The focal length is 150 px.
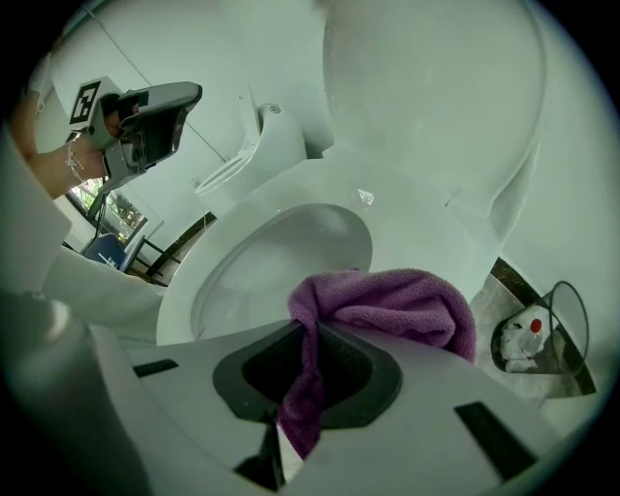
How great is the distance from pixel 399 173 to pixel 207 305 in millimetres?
448

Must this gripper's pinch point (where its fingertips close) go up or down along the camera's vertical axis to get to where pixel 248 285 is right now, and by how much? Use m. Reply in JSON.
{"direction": "down", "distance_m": 0.035}

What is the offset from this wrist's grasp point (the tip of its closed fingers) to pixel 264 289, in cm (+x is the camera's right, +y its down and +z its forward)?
(-10.9, 4.7, 24.3)

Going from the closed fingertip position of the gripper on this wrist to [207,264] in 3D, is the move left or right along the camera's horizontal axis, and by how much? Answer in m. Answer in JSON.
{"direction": "left", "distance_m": 0.185}

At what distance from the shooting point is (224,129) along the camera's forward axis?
0.92 m

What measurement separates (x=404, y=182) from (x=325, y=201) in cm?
13.9

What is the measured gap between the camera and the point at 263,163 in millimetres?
603

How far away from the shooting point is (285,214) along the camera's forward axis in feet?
0.93

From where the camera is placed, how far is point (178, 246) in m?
1.24

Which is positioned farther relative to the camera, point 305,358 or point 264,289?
point 264,289

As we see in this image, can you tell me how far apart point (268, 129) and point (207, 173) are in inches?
37.66

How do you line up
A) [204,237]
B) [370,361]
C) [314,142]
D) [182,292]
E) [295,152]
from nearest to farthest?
[370,361]
[182,292]
[204,237]
[295,152]
[314,142]

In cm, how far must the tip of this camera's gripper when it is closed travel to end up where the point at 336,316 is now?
2.6

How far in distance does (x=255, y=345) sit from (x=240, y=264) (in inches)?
11.03

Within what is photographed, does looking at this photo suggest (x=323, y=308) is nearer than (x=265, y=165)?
Yes

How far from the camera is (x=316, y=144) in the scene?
889 mm

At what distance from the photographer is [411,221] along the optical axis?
0.18 m

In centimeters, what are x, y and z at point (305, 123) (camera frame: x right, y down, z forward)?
(-3.9, -84.2, 80.1)

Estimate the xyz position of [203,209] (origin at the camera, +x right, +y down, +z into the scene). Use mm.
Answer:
(-1073, -394, 1242)

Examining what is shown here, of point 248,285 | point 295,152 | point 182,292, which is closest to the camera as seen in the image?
point 182,292

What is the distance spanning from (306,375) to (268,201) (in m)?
0.28

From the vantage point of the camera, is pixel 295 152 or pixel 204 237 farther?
pixel 295 152

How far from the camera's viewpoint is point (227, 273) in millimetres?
303

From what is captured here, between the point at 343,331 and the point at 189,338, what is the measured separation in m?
0.24

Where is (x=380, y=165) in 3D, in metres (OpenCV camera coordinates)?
(0.130, -0.159, 0.239)

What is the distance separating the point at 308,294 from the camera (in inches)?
4.09

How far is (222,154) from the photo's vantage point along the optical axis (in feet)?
3.44
